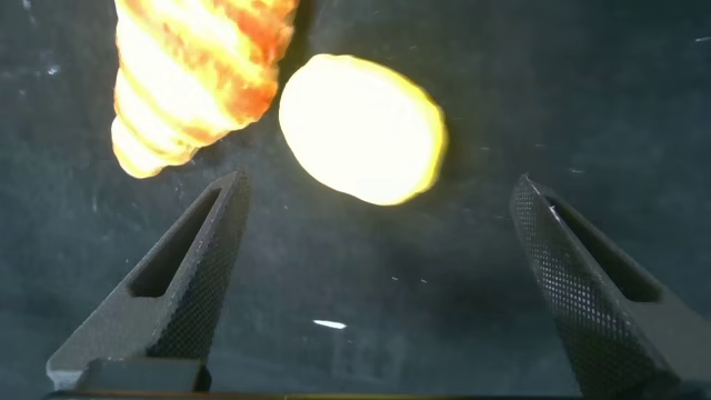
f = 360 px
**Question:** Does the width of the yellow lemon exceed 3 cm? Answer yes or no.
**Answer:** yes

**Question:** Say the depth of the yellow lemon.
**Answer:** ~14.9 cm

**Question:** So how far away from us is the golden striped croissant in this picture?
**Answer:** ~15.4 cm

